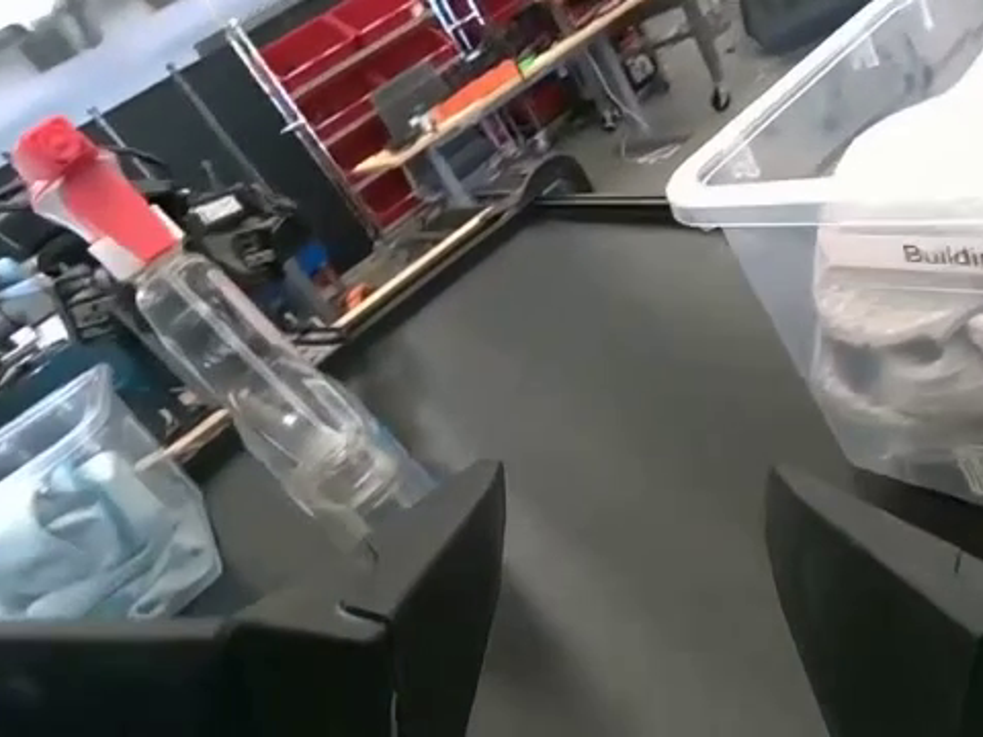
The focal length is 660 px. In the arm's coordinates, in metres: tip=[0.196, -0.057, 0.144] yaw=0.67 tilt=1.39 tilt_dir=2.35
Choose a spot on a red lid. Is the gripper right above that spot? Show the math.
Red lid: pixel (80, 191)
Spot straight below the gripper: below the image
Gap right in the image: about -0.163 m
Gap up in the image: about 0.152 m
Image right, in the arm's axes = (cos(yaw), sin(yaw)) = (cos(0.67), sin(0.67)) = (0.784, 0.621)
Image up, in the arm's axes = (-sin(yaw), cos(yaw)) = (-0.621, 0.784)
Move = gap right * image right + gap up * image up = -0.163 * (0.784, 0.621) + 0.152 * (-0.621, 0.784) = (-0.222, 0.018) m
New position = tip + move = (0.196, -0.057) + (-0.222, 0.018) = (-0.026, -0.039) m
Distance to move = sqrt((-0.222)^2 + 0.018^2) = 0.223 m
Lined up (within 0.02 m)? 0.223 >= 0.02, so no
